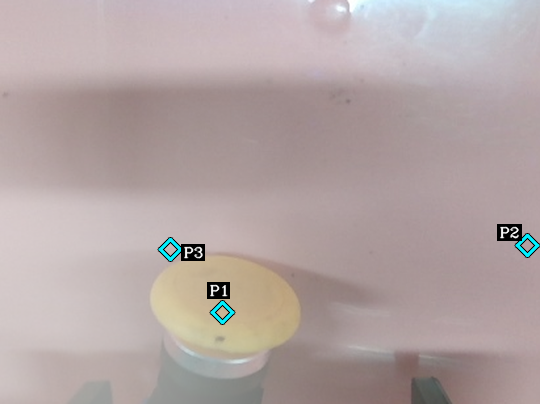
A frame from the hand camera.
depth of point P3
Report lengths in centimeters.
It's about 15.3 centimetres away.
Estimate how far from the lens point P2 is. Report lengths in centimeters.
About 13.9 centimetres from the camera.
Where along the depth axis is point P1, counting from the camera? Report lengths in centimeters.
12.9 centimetres from the camera.
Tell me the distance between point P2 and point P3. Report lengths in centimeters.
About 10.3 centimetres apart.
